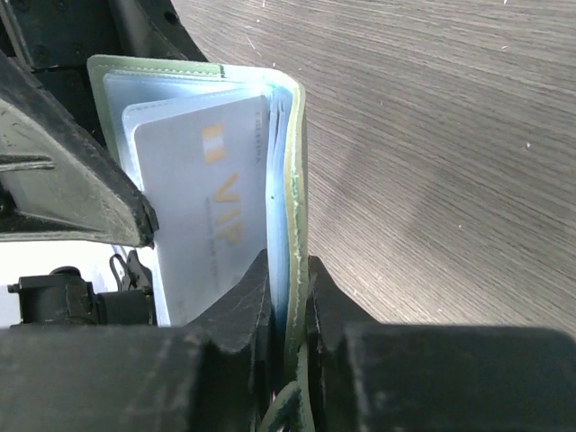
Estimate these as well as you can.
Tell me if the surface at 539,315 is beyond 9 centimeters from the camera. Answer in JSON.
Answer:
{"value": true}
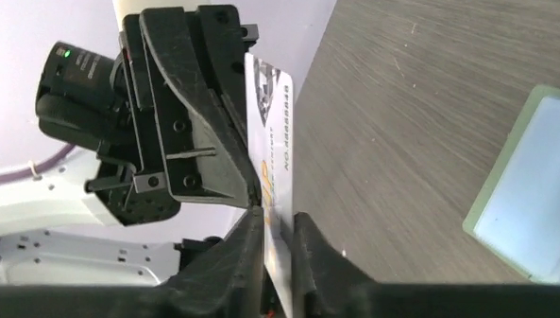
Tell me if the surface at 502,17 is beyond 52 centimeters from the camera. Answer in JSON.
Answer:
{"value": false}
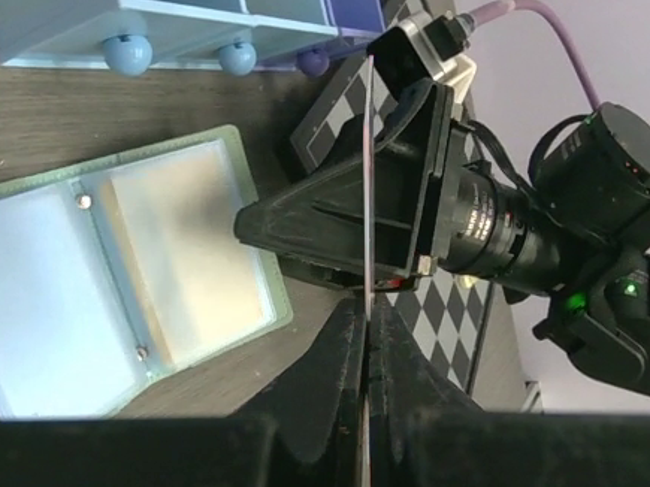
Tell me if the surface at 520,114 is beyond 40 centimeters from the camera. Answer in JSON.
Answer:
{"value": true}
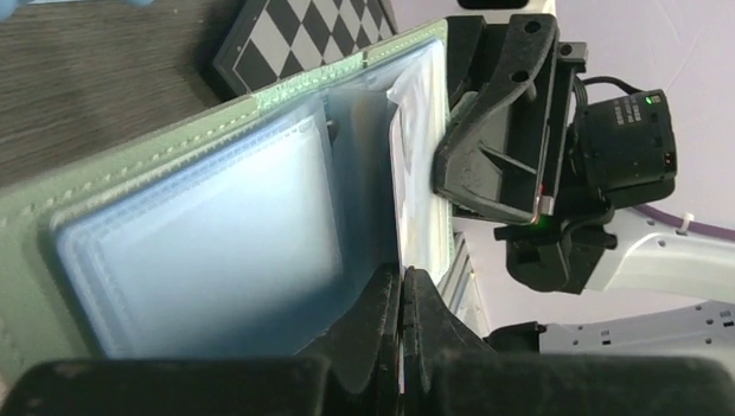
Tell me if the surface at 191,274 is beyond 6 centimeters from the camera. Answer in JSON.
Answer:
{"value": true}
